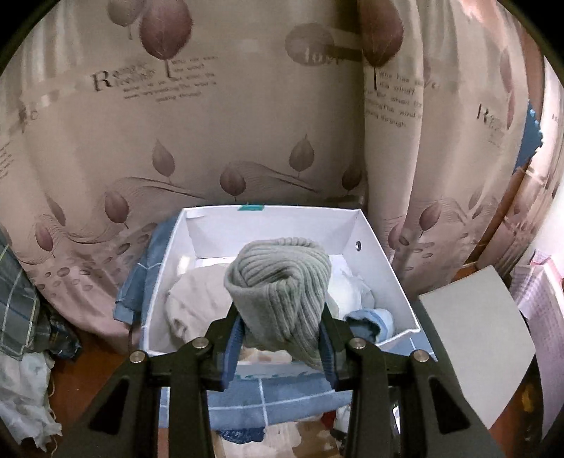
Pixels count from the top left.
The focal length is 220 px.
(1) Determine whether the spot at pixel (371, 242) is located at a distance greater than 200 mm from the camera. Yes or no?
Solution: yes
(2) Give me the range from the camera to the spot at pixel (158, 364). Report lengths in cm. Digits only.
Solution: 6.3
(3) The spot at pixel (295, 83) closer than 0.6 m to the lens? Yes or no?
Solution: yes
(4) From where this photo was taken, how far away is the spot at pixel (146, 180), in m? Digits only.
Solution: 0.401
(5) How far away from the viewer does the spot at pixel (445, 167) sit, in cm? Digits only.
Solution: 33.0
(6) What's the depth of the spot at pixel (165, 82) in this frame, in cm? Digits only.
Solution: 25.3
